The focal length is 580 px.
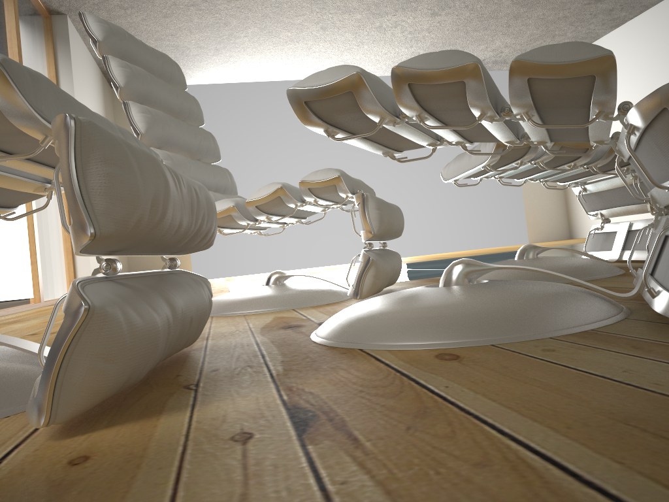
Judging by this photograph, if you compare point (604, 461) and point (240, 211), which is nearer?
point (604, 461)

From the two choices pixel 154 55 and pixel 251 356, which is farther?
pixel 154 55

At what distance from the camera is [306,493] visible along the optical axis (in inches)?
13.9

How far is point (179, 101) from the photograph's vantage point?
2059 millimetres

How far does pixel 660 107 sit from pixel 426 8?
5437 mm

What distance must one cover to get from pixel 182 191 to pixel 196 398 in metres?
0.27

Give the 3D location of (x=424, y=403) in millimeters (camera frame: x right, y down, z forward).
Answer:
(82, 153, 523)

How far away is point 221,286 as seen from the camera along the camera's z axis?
4162mm

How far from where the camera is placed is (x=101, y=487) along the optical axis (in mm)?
401

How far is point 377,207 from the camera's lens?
1.57 meters

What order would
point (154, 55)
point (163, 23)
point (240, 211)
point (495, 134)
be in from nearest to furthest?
point (495, 134)
point (240, 211)
point (154, 55)
point (163, 23)

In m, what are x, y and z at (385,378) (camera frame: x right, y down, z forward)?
(0.06, 0.16, 0.64)

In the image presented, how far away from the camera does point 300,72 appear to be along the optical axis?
7261mm

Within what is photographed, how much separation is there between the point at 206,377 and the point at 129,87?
128 centimetres

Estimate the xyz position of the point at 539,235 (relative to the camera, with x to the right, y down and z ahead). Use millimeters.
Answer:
(2868, 28, 8084)

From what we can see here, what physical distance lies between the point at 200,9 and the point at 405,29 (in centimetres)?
221

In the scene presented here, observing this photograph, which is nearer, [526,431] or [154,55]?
[526,431]

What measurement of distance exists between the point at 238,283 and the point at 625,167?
10.7 ft

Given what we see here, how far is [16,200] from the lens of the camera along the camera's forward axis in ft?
3.21

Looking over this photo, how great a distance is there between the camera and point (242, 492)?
36 cm

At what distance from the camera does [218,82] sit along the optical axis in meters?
7.27

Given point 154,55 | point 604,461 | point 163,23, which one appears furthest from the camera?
point 163,23

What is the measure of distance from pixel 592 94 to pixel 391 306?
427mm
